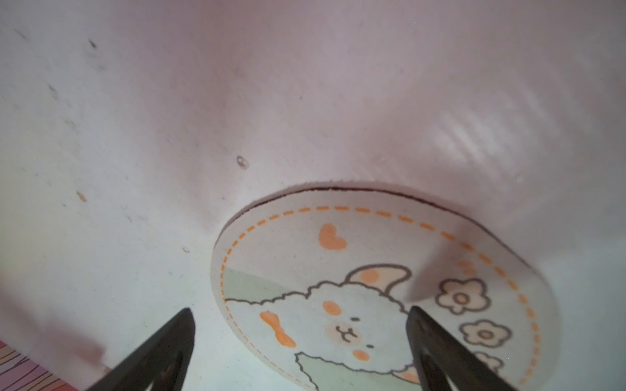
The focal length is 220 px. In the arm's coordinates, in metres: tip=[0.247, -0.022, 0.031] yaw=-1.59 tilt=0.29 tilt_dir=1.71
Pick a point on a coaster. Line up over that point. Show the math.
Coaster: at (327, 261)
Spot straight below the gripper: (319, 279)
Gap right in the picture ~ 0.003 m
Gap up in the picture ~ 0.013 m
Picture right, in the arm's axes = (cos(yaw), sin(yaw)) = (cos(-1.59), sin(-1.59)) = (-0.019, -1.000)
Picture up, in the arm's axes = (-sin(yaw), cos(yaw)) = (1.000, -0.019)
Move = gap right * picture right + gap up * picture up = 0.003 * (-0.019, -1.000) + 0.013 * (1.000, -0.019) = (0.013, -0.003) m
Target = tip + move = (0.247, -0.022) + (0.013, -0.003) = (0.260, -0.025) m
Distance to move = sqrt(0.013**2 + (-0.003)**2) = 0.013 m
Already lined up (within 0.02 m)? 0.013 < 0.02, so yes
